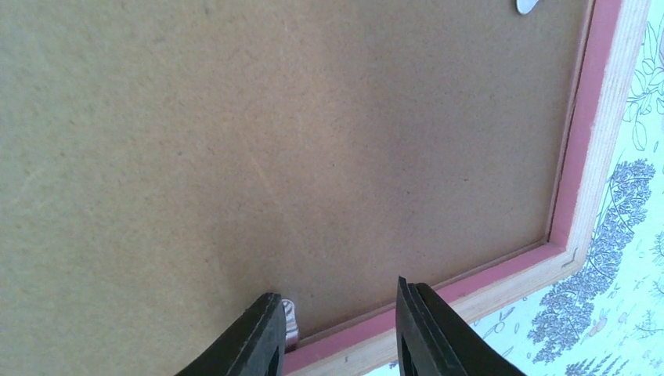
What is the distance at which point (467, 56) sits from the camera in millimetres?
98

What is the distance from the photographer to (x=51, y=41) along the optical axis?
0.062 m

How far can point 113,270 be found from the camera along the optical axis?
84 millimetres

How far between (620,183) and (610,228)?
2.7 cm

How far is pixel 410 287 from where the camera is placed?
0.295 ft

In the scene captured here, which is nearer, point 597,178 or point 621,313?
point 597,178

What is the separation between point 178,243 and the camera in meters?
0.087

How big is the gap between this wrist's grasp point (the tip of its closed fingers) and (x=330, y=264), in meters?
0.017

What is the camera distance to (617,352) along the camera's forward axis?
0.248m

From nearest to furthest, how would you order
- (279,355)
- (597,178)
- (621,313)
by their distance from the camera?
(279,355), (597,178), (621,313)

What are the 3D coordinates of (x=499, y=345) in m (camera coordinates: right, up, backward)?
(0.087, -0.081, -0.176)

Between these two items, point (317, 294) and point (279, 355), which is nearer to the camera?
point (279, 355)

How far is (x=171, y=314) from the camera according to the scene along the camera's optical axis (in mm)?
94

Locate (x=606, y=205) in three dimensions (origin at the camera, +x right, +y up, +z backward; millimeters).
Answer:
(138, -7, -168)

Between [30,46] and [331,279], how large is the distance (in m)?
0.093

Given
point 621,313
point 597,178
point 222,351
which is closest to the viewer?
point 222,351

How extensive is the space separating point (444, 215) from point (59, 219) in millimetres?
111

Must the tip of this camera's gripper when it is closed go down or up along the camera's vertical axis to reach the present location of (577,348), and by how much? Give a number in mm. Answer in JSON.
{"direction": "down", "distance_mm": 69}

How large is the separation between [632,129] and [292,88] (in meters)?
0.164

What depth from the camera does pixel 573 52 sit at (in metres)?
0.115

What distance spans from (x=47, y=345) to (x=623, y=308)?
304 millimetres

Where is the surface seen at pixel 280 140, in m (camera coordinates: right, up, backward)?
(-0.014, 0.013, -0.087)

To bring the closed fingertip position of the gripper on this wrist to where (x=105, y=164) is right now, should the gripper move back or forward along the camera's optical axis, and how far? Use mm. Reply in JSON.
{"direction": "back", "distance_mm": 21}

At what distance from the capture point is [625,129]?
151 mm

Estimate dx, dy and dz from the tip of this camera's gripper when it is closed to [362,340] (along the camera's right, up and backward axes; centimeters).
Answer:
(0.8, -1.8, -2.2)
